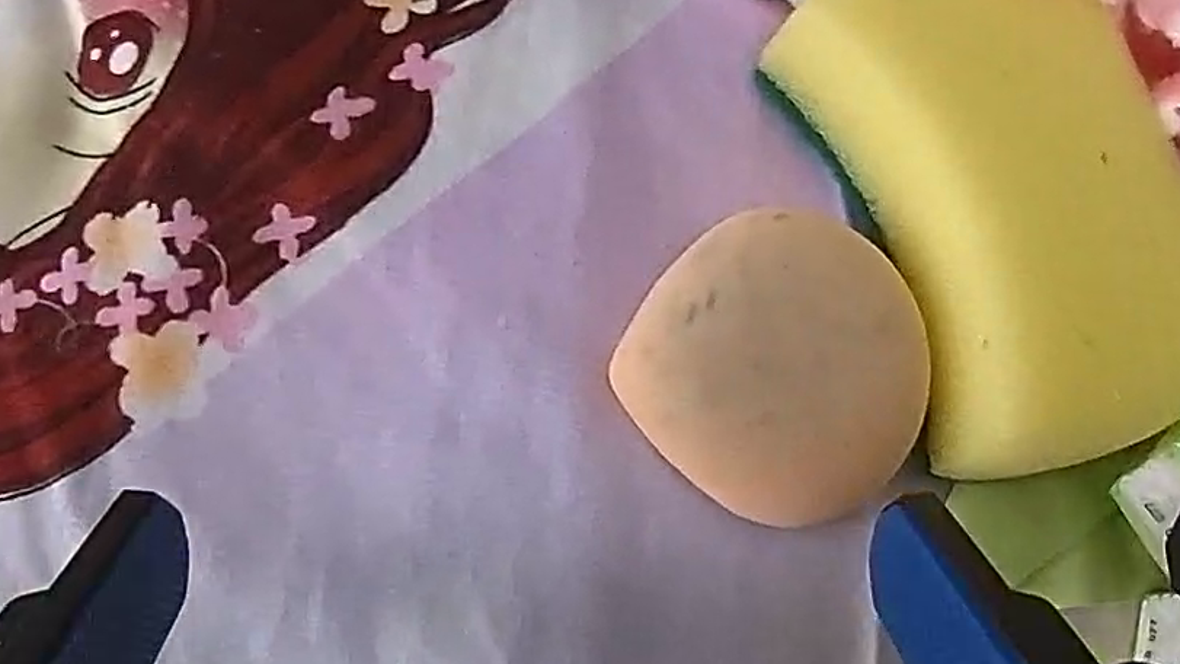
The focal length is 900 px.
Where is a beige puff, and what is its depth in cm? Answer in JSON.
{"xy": [773, 369], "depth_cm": 13.0}
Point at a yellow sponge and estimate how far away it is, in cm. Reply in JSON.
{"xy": [966, 86], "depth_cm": 13.2}
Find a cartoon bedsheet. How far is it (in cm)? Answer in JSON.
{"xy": [118, 40], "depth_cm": 15.6}
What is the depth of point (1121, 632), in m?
0.137
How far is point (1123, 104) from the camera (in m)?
0.135
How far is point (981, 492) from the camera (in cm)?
13.9
